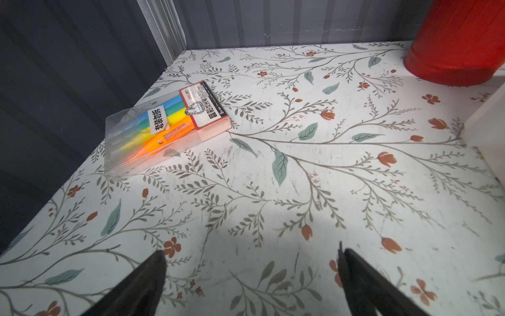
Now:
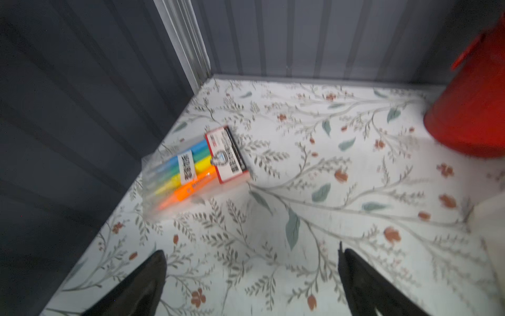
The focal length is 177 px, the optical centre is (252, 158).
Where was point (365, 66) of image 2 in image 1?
[343, 26]
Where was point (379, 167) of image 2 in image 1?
[365, 104]
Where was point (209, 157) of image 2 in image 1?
[184, 109]
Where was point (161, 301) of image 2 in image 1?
[125, 258]
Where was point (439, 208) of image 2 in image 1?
[430, 131]
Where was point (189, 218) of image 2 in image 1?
[162, 171]
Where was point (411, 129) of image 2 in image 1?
[393, 71]
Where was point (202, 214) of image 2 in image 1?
[177, 166]
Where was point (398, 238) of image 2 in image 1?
[393, 161]
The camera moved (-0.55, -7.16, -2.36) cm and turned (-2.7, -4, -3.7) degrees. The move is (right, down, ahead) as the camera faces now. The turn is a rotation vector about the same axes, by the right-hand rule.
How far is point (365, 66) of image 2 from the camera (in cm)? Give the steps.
Match in image 1: (343, 26)
Lens distortion: small, but non-square pixels can throw off triangulation
Depth ≈ 32.6 cm
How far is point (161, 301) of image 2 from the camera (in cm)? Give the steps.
Match in image 1: (125, 258)
Lens distortion: small, but non-square pixels can throw off triangulation
Depth ≈ 17.6 cm
